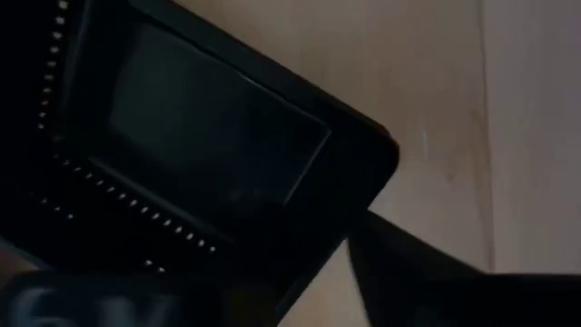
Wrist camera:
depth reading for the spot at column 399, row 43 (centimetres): 12.9
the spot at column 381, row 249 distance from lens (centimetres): 7.9
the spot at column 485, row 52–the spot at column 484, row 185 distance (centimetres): 6.2
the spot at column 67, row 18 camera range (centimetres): 14.7
